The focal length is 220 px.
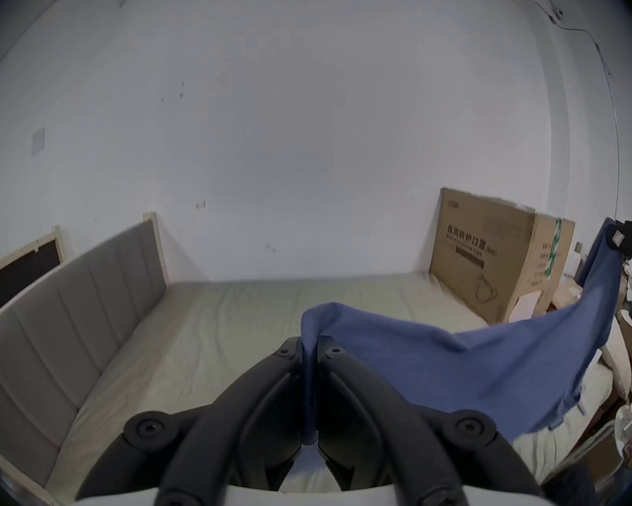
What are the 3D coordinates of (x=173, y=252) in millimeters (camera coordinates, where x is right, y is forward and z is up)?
(-732, 1003, 1)

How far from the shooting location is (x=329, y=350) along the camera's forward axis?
0.312ft

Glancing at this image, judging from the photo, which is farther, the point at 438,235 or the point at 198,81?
the point at 438,235

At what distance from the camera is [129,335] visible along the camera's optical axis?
2.037 feet

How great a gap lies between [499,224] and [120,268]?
4.944 ft

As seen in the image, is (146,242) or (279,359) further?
(146,242)

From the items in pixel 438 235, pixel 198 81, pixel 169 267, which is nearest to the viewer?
pixel 198 81

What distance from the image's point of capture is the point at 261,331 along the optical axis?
0.76 meters

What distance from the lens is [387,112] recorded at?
91.0 centimetres

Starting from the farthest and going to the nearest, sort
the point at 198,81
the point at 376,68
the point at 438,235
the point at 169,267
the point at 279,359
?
the point at 438,235 > the point at 169,267 > the point at 376,68 > the point at 198,81 > the point at 279,359

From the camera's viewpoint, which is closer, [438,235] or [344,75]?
[344,75]

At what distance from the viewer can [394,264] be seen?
47.89 inches

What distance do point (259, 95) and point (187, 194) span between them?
22.10 inches

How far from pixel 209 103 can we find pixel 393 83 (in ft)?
2.90

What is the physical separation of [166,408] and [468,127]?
1808mm

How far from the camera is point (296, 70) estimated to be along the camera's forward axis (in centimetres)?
78.3

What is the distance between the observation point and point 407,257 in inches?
47.84

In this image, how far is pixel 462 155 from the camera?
1031 mm

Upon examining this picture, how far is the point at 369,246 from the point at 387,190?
0.994ft

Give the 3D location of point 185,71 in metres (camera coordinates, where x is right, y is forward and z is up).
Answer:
(-0.602, 0.689, 0.848)

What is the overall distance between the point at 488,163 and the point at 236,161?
4.796 feet

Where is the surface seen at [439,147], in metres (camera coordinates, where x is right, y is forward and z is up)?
(0.672, 1.002, 0.566)

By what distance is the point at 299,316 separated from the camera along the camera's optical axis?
850 mm
